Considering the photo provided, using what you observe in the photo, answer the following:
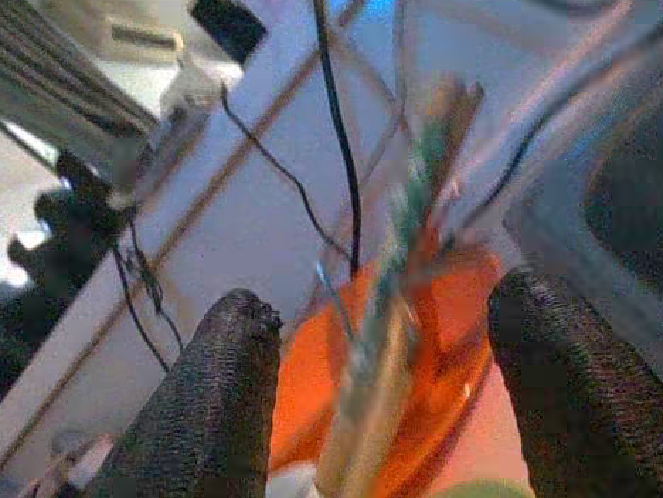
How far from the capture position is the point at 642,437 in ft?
0.201

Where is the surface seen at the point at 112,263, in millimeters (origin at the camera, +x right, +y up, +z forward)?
(-208, -14, 545)

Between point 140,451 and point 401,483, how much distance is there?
228 millimetres

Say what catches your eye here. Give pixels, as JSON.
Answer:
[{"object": "green-handled utensil", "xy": [414, 195]}]

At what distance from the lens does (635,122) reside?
0.382 m

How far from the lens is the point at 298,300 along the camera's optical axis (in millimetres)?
537

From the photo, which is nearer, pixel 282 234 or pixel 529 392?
pixel 529 392

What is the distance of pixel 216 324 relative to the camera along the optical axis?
0.089m

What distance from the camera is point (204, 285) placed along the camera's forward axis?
548 mm

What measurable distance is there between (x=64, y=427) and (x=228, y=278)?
0.287 m

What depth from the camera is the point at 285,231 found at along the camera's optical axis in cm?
51.9

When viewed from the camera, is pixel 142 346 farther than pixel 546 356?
Yes

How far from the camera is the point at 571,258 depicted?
0.312 metres

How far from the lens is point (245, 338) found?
0.085 meters

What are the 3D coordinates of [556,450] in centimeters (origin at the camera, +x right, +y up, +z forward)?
(3.1, -2.7, 7.6)

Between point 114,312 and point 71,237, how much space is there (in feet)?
0.380

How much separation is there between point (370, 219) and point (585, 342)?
1.431 ft

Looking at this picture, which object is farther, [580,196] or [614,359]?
[580,196]
